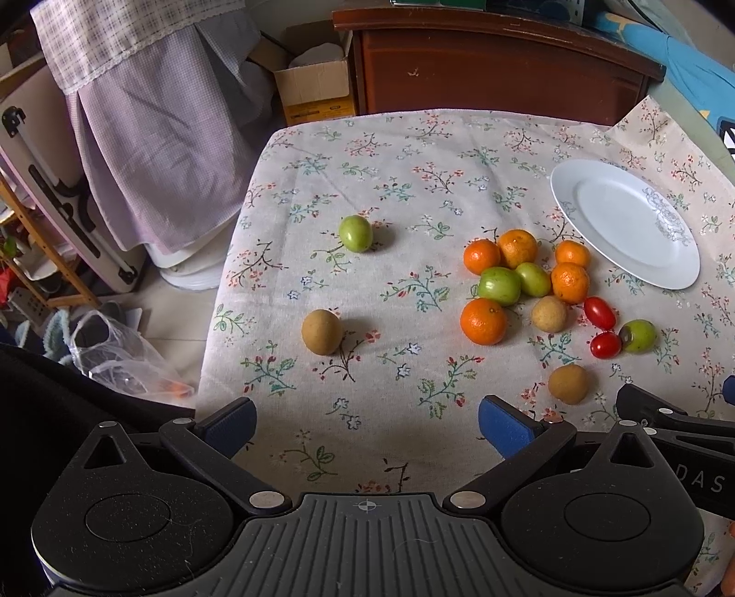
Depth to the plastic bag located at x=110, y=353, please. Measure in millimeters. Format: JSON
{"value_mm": 449}

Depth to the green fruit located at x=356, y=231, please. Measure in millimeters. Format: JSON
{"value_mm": 272}

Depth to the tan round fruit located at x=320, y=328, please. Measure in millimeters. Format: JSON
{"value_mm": 220}

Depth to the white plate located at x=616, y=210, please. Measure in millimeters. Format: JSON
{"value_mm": 299}

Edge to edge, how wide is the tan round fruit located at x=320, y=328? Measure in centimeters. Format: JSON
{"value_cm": 2.7}

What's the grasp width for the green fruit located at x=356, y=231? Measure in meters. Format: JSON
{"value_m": 0.028}

